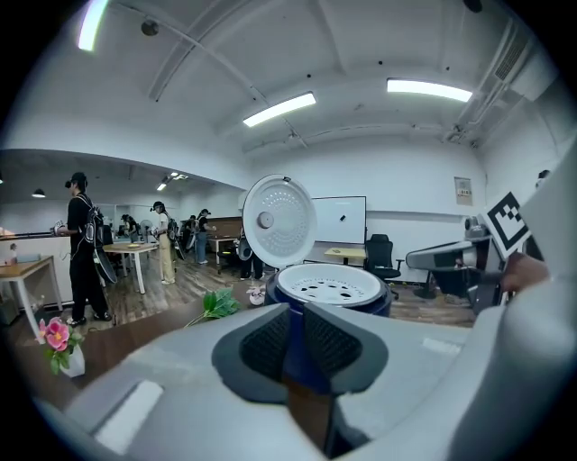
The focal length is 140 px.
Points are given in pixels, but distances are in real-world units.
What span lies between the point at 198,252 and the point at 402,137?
5.602m

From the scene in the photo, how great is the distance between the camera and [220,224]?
4065 millimetres

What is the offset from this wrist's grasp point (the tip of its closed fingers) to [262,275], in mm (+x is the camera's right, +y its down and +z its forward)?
(-668, 810, 2744)

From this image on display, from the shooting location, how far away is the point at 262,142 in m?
2.922

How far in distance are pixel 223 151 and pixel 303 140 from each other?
1.847 metres

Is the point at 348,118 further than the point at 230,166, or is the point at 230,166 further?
the point at 230,166

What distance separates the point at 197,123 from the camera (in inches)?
78.06

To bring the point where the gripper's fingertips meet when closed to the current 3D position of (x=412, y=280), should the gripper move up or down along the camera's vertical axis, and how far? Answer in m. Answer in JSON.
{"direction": "down", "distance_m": 0.841}

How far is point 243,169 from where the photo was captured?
10.748ft

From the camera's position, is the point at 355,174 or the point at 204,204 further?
the point at 204,204

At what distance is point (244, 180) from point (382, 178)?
10.583ft

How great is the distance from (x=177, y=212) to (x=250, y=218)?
6.279 meters

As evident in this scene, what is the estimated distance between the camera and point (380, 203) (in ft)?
7.736

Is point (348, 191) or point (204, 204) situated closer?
point (348, 191)

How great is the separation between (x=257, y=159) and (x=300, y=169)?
1388 mm

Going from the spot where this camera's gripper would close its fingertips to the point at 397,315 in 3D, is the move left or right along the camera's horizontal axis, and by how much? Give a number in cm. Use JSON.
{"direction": "right", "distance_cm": 139.7}

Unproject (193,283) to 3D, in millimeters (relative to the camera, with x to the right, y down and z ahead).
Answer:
(-1865, 881, 2151)

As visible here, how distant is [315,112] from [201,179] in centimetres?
266.4

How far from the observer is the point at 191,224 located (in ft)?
11.081

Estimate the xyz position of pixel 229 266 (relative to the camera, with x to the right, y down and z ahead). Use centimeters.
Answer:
(-165.0, 77.7, 330.6)

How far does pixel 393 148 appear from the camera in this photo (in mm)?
2106

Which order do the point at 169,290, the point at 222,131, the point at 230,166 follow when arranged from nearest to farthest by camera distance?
the point at 169,290 < the point at 222,131 < the point at 230,166

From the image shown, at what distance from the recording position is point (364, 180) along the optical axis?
2439mm

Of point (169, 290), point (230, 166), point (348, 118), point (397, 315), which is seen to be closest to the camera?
point (397, 315)

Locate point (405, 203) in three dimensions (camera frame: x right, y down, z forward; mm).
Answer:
(2128, -633, 2149)

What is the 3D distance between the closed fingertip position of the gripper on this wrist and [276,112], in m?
2.399

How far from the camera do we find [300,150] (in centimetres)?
293.4
